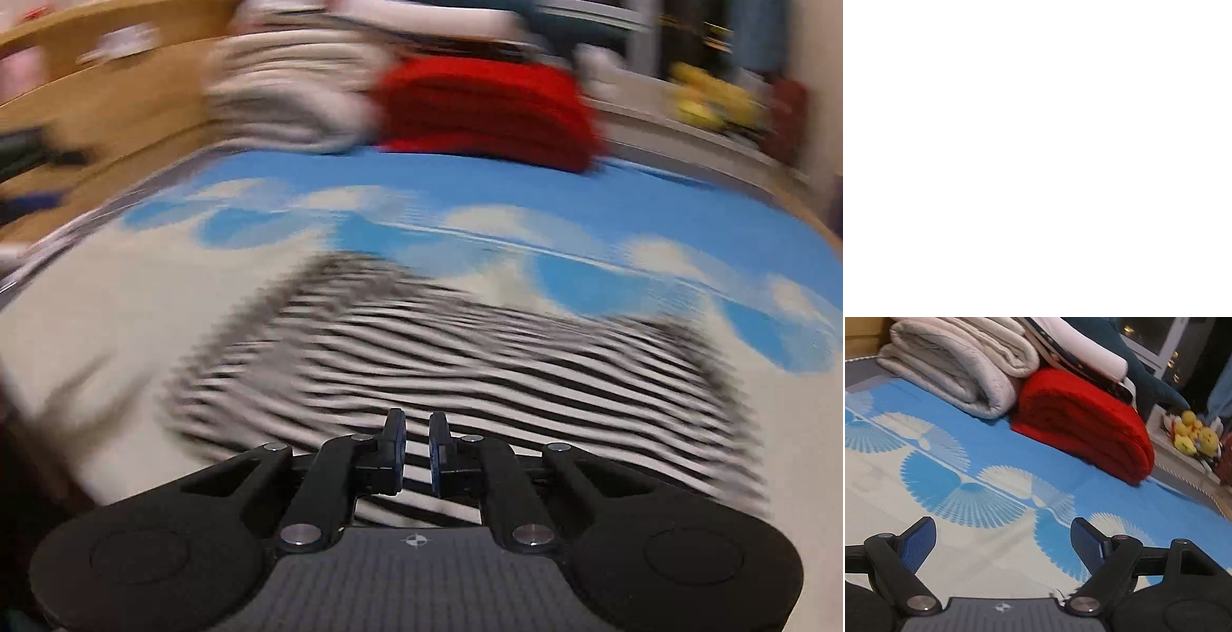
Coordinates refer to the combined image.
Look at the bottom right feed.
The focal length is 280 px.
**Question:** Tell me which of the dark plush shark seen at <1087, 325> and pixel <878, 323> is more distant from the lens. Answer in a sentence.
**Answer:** Looking at the dark plush shark seen at <1087, 325> and pixel <878, 323>, the one further back is the dark plush shark seen at <1087, 325>.

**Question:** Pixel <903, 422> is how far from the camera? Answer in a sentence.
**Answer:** From where the picture was taken, pixel <903, 422> is about 66cm away.

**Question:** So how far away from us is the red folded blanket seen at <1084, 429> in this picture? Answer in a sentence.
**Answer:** Relative to the camera, the red folded blanket seen at <1084, 429> sits at a depth of 96cm.

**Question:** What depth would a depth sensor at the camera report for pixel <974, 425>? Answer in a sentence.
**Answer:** By my estimate, pixel <974, 425> is 85cm from the camera.

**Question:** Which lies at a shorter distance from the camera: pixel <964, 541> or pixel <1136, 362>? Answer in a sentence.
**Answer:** Of the two, pixel <964, 541> and pixel <1136, 362>, the one nearest the camera is pixel <964, 541>.

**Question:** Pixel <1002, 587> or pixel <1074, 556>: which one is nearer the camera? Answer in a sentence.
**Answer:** When pixel <1002, 587> and pixel <1074, 556> are compared by distance to the camera, the closer is pixel <1002, 587>.

